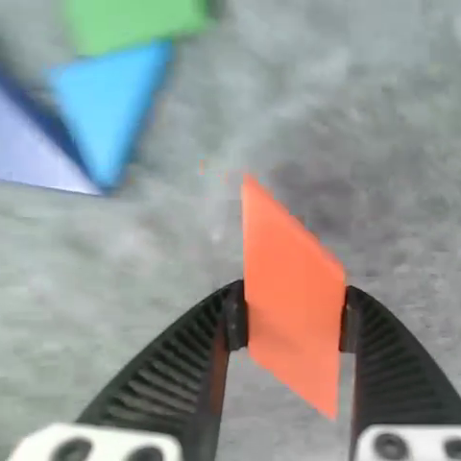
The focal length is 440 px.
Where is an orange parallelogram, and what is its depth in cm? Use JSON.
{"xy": [281, 241], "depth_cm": 11.6}
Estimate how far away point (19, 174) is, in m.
0.13
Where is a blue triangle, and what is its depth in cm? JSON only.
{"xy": [111, 101], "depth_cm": 12.6}
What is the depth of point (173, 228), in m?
0.15
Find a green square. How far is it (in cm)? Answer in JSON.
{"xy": [127, 19], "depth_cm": 11.7}
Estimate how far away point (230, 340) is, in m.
0.12
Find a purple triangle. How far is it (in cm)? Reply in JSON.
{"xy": [20, 144], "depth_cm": 12.9}
